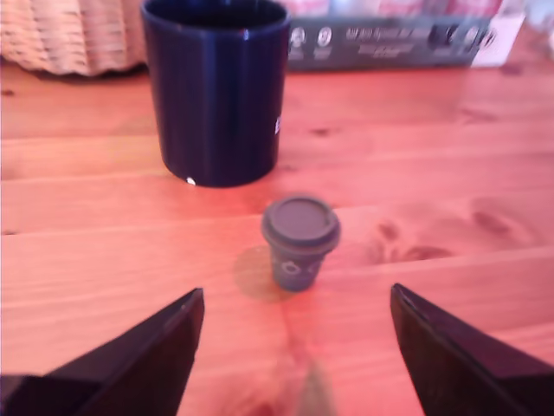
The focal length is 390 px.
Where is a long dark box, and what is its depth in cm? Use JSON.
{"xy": [390, 43], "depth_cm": 39.0}
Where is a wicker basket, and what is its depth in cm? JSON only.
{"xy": [69, 34], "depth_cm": 30.0}
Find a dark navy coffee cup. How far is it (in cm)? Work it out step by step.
Pixel: (216, 94)
Edges: (152, 93), (282, 93)
Size in the image = 282 - 152 = 130 px
Real size: about 7.5 cm
Distance = focal length * real size / size in the image = 390 * 7.5 / 130 = 22.5 cm
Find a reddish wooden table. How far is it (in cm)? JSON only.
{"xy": [449, 156], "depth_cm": 29.7}
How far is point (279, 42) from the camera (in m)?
0.21
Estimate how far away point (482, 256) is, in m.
0.22
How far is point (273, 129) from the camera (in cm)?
24.8
